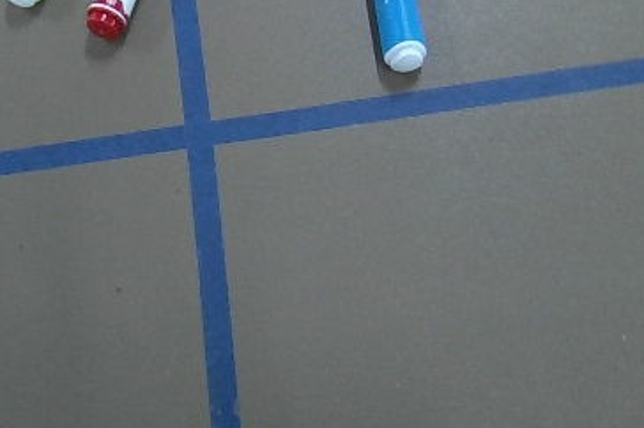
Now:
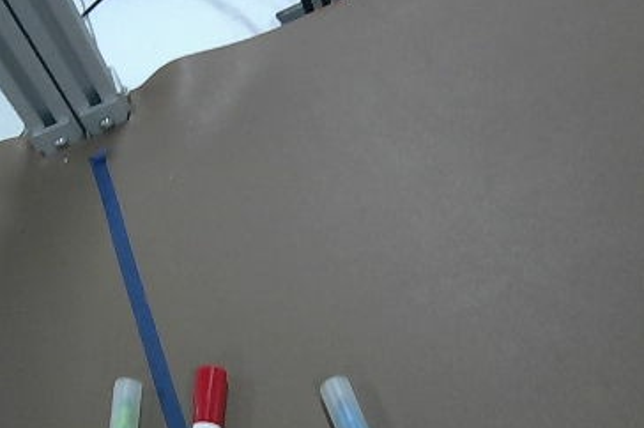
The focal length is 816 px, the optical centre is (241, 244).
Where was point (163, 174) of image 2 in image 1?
out of view
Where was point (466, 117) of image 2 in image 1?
out of view
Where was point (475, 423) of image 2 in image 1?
out of view
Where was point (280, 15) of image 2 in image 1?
out of view
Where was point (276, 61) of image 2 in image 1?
out of view
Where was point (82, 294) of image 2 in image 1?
out of view
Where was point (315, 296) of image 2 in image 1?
out of view
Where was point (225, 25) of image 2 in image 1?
out of view
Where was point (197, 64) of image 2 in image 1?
out of view
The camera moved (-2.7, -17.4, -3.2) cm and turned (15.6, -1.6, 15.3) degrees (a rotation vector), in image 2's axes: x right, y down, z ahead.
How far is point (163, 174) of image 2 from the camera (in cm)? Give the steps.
In image 1: out of view, so can't triangulate
Estimated depth ≈ 52.1 cm
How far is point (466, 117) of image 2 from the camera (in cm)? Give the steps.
In image 1: out of view, so can't triangulate
Estimated depth ≈ 48.9 cm
